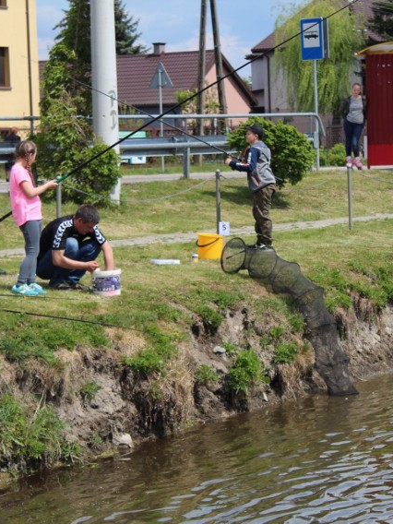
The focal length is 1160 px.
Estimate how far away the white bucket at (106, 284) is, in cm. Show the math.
Opposite edges: (92, 282), (120, 282)
Real span ≈ 27.7 cm
Span in the image = 120 - 92 = 28 px
Depth = focal length · real span / span in the image = 1160 · 27.7 / 28 = 1147.6 cm
